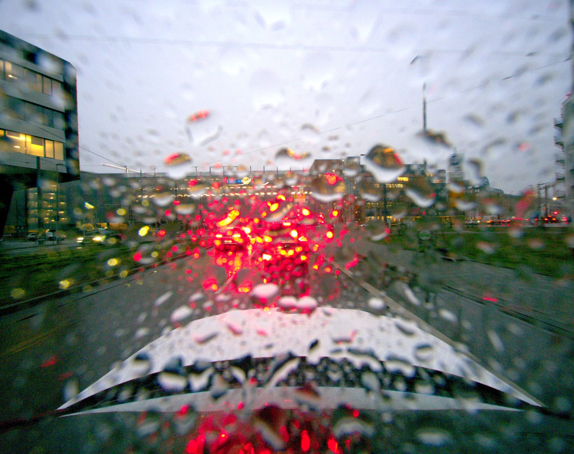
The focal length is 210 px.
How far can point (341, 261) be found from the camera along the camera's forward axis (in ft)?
29.7

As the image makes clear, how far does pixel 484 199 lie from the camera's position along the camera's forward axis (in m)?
7.41

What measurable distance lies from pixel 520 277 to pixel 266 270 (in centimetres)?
712

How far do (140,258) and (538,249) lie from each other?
17.5 meters

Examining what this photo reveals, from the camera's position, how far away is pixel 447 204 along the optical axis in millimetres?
7844

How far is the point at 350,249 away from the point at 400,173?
17.6 ft

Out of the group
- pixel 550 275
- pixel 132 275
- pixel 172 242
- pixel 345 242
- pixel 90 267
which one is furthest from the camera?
pixel 172 242

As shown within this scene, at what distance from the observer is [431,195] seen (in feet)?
26.6

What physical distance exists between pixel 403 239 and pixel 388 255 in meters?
7.48

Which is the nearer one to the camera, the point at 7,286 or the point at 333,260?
the point at 7,286

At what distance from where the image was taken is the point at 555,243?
10257 millimetres

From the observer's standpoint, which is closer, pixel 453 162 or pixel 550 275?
pixel 550 275

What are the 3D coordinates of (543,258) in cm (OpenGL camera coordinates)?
(878, -112, -748)

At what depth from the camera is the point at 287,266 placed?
8126 mm

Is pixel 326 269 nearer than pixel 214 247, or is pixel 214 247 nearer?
pixel 326 269

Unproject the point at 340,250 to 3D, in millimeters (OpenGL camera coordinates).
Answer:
(2977, -1469, -12888)

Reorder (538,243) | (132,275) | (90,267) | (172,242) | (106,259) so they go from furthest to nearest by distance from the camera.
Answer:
(172,242) > (538,243) > (106,259) > (90,267) > (132,275)

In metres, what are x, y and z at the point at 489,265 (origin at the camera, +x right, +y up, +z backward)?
(6.62, -1.30, -7.15)

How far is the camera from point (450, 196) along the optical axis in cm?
769

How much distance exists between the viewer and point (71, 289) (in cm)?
519

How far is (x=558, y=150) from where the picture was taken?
6.16m

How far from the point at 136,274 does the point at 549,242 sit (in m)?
19.0

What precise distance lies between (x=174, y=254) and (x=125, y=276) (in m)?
4.72
